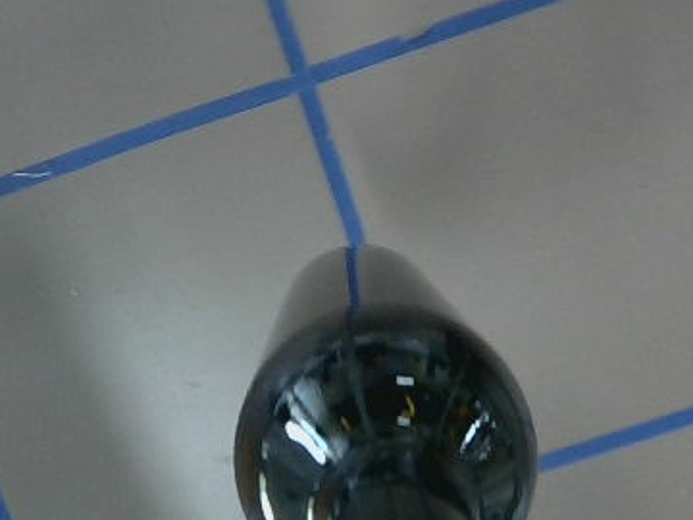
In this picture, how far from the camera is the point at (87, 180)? 47.3 cm
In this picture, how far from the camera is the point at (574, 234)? 47.5 cm
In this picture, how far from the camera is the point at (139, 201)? 47.4 cm
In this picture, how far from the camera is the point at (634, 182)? 47.1 cm
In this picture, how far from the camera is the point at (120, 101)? 46.6 cm
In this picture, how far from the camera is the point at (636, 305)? 48.1 cm
